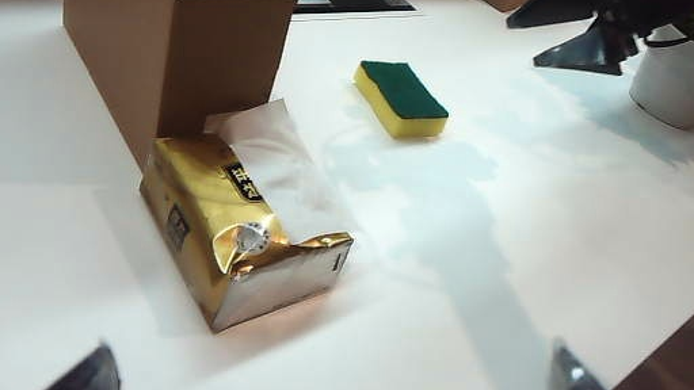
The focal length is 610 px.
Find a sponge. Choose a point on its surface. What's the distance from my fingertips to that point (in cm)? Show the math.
Where the fingertips would meet: at (331, 370), depth ~ 9.5 cm
Sponge: at (401, 102), depth ~ 67.3 cm
Forward = object depth - fingertip depth = 67.3 - 9.5 = 57.8 cm
Right of the fingertips ~ 2.1 cm
Down from the fingertips ~ -6.1 cm
Total distance = sqrt(forward**2 + right**2 + down**2) = sqrt(57.8**2 + 2.1**2 + (-6.1)**2) = 58.2 cm
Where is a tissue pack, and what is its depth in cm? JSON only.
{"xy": [241, 270], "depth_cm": 39.0}
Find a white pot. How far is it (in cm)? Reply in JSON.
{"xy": [679, 87], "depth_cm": 91.5}
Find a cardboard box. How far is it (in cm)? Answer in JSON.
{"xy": [176, 10], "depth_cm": 40.0}
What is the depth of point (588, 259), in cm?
61.8
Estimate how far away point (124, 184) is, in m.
0.482
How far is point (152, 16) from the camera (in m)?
0.427
